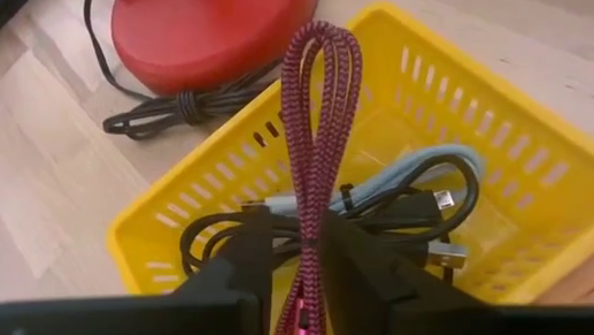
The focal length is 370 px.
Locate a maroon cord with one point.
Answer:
(318, 123)

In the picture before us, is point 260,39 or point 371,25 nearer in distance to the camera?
point 371,25

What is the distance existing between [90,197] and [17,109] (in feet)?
0.401

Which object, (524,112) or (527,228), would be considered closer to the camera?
(524,112)

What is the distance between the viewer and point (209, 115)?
21.9 centimetres

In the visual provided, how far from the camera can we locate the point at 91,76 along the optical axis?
10.60 inches

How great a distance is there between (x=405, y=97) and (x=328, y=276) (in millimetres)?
110

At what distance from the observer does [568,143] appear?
11.8 cm

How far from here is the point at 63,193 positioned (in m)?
0.237

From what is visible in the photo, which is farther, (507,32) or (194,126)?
(194,126)

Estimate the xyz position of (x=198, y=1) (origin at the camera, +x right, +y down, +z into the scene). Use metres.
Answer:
(-0.060, -0.100, 0.221)

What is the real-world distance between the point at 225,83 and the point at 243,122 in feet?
0.237

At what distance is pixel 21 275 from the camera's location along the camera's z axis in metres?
0.222

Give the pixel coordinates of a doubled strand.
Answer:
(308,221)

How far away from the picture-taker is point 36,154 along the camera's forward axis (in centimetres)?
25.7

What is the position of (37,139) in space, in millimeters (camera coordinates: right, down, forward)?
(-192, -20, 262)

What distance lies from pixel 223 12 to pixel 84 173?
0.138m

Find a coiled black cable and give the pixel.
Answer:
[398,211]

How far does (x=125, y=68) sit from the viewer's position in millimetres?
260

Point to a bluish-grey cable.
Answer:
(407, 167)

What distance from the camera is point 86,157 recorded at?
242 mm
